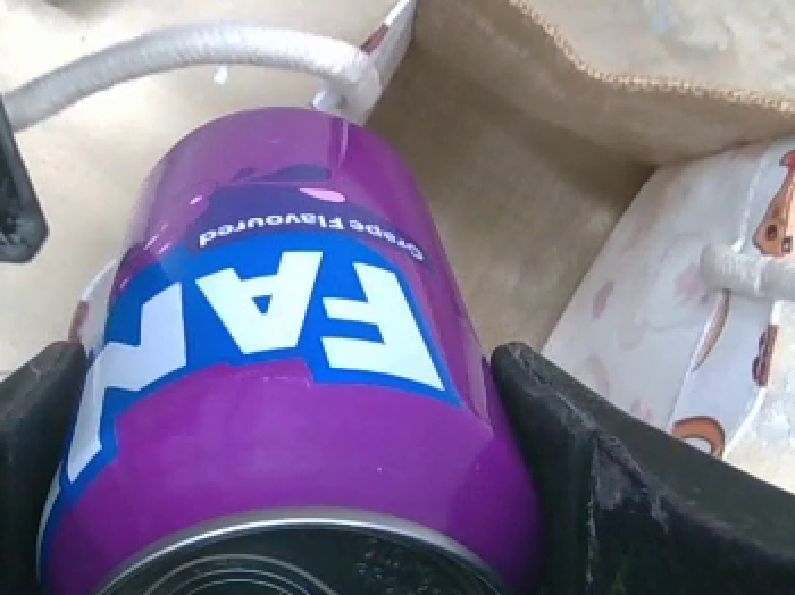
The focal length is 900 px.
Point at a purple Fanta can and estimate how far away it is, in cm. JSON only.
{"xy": [289, 532], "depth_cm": 9.0}
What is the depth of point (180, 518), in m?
0.092
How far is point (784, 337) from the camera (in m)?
0.373
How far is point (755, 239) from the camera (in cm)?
23.3
